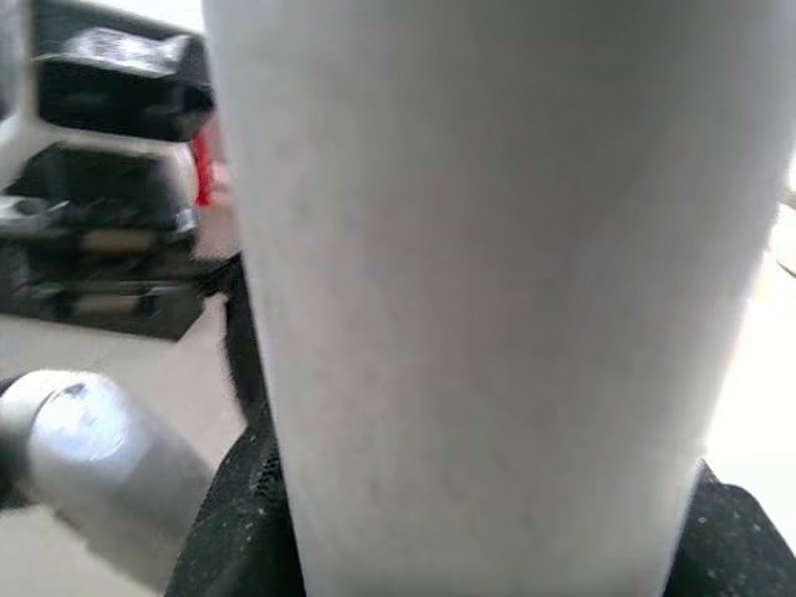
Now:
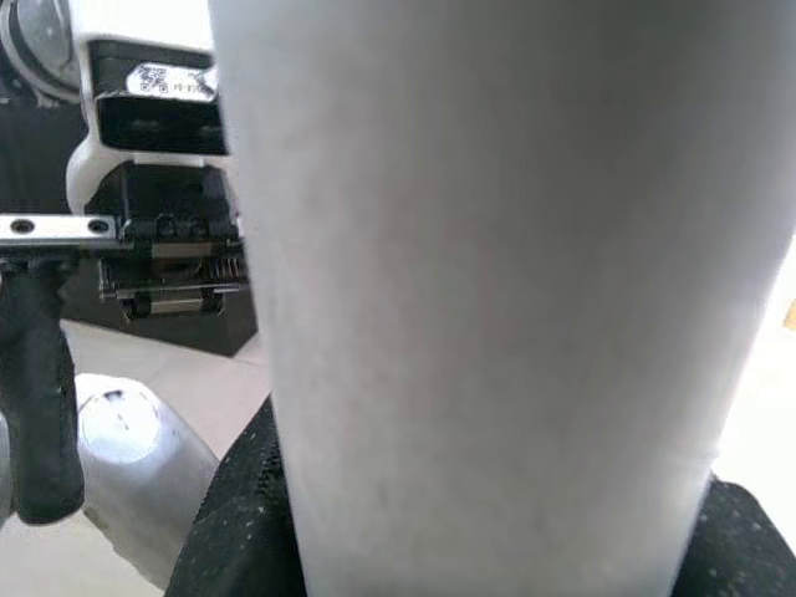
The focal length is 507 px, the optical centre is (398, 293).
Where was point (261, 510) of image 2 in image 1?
on the gripper
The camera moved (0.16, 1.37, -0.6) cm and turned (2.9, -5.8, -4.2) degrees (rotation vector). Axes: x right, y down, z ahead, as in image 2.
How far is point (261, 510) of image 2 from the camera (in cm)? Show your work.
Match in image 1: it moves with the camera, so can't triangulate
Depth ≈ 6.3 cm
